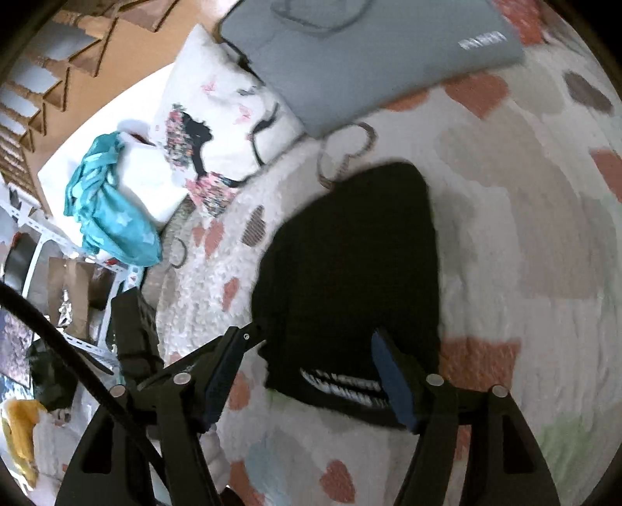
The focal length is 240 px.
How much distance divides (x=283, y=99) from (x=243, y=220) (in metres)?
0.238

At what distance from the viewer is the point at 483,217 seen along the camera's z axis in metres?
0.152

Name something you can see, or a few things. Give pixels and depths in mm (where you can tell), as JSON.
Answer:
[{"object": "pants", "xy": [350, 273]}, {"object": "shelf", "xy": [58, 253]}, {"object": "white printed pillow", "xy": [229, 117], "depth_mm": 352}]

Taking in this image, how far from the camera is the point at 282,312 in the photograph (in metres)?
0.222

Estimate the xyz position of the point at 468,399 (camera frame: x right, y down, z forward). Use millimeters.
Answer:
(60, 50, 64)

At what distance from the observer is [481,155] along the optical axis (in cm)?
16.2

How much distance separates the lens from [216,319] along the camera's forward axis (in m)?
0.406

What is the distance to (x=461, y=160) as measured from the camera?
176mm

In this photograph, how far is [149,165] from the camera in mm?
578

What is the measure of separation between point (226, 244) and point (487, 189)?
0.451m

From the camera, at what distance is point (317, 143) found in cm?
35.6

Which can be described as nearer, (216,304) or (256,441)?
(256,441)

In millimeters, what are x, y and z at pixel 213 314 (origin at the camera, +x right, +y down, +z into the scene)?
(-178, 90, 423)

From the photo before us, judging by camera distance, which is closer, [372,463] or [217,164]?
[372,463]

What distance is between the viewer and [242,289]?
37.8cm

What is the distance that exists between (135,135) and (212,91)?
1.726 ft

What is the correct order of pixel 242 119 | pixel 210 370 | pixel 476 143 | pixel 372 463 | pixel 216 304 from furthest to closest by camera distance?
pixel 216 304 → pixel 242 119 → pixel 476 143 → pixel 372 463 → pixel 210 370

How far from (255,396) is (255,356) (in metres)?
0.054
